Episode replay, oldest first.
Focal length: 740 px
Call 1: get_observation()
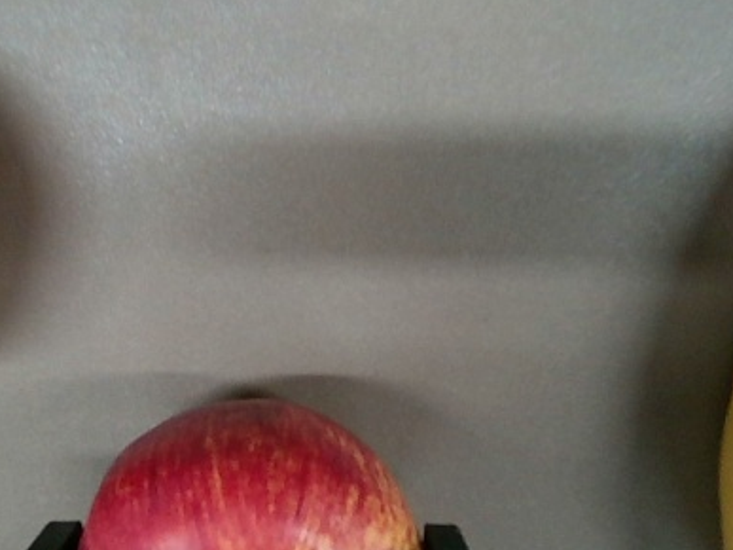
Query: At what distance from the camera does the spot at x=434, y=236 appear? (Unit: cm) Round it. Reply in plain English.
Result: Looking through the camera, the spot at x=434, y=236 is about 18 centimetres away.
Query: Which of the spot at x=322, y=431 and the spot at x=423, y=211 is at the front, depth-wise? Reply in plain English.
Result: Of the spot at x=322, y=431 and the spot at x=423, y=211, the shallower in depth is the spot at x=322, y=431.
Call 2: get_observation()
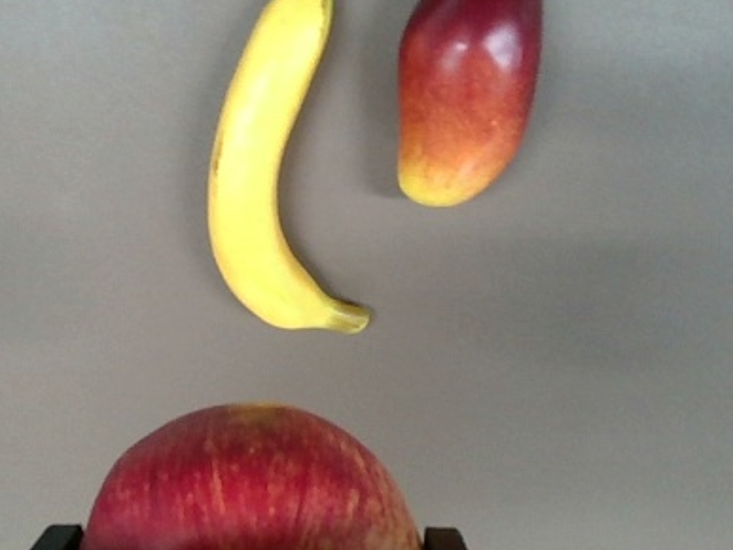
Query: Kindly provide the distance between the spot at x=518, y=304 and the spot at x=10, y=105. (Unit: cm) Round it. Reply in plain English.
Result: Measured in 3D, the distance from the spot at x=518, y=304 to the spot at x=10, y=105 is 31 centimetres.
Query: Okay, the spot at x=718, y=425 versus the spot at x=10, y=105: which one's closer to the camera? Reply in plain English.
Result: Comparing how far the spot at x=718, y=425 and the spot at x=10, y=105 are from the camera, the nearer is the spot at x=10, y=105.
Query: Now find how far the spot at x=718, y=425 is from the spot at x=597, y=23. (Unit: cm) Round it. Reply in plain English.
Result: Going straight from the spot at x=597, y=23 to the spot at x=718, y=425 covers 26 centimetres.
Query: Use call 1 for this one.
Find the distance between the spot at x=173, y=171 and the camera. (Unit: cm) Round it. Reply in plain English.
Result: The estimated depth of the spot at x=173, y=171 from the camera is 17 centimetres.
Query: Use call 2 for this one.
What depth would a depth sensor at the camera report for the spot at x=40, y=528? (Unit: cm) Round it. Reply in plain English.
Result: The spot at x=40, y=528 has a depth from the camera of 48 centimetres.
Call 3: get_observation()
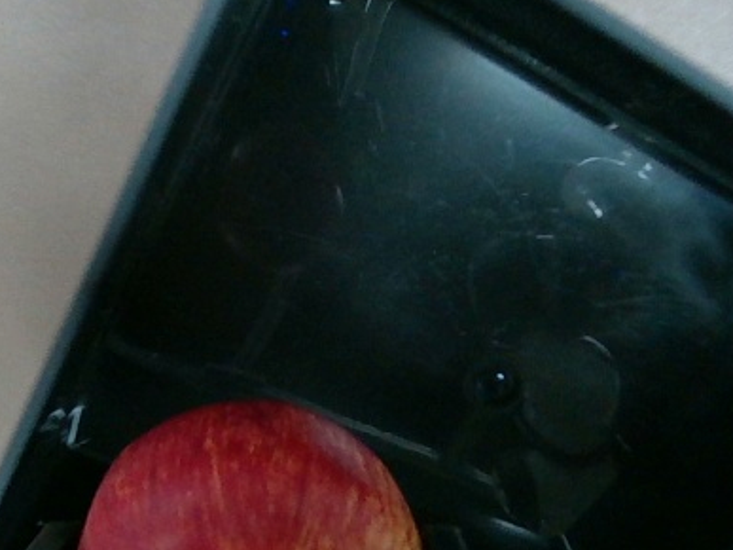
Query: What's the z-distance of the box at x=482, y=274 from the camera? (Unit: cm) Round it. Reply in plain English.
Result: From the viewpoint of this photo, the box at x=482, y=274 is 28 centimetres away.
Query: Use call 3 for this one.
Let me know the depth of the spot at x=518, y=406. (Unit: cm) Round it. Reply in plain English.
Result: The depth at the spot at x=518, y=406 is 31 centimetres.
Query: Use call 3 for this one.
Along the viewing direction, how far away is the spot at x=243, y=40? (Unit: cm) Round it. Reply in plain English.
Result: The camera sees the spot at x=243, y=40 at a depth of 24 centimetres.
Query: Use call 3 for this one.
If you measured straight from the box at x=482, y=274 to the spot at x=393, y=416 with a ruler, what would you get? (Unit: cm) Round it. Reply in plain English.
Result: A straight line from the box at x=482, y=274 to the spot at x=393, y=416 would be 7 centimetres long.
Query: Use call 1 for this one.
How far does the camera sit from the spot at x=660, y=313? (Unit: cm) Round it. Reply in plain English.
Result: The distance between the lens and the spot at x=660, y=313 is 18 centimetres.
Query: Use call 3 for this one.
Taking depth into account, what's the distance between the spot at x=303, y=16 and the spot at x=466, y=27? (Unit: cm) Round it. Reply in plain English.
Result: The straight-line distance between the spot at x=303, y=16 and the spot at x=466, y=27 is 5 centimetres.
